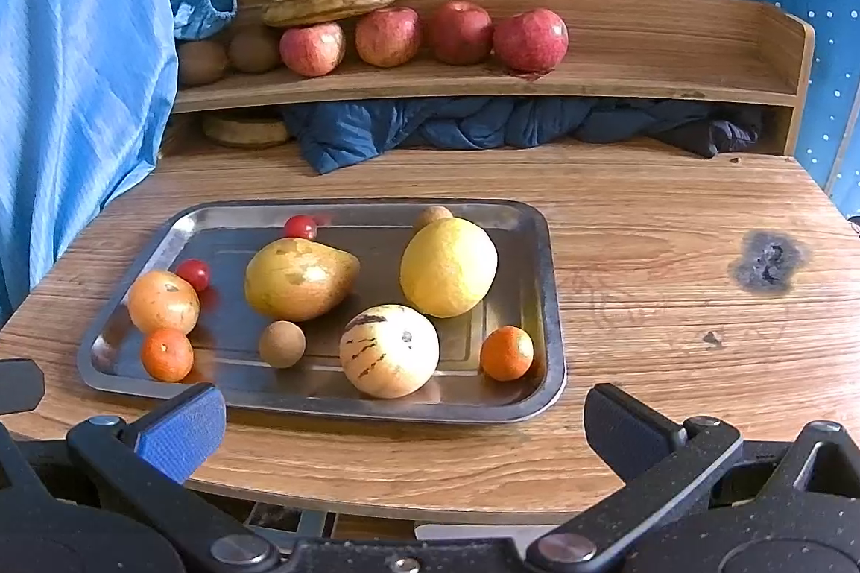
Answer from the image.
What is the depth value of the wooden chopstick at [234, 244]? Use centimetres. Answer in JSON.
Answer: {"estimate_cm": null}
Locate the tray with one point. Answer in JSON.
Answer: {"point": [550, 336]}
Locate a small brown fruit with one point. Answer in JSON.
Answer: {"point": [281, 343]}
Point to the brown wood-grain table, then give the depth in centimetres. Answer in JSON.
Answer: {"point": [694, 262], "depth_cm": 36.2}
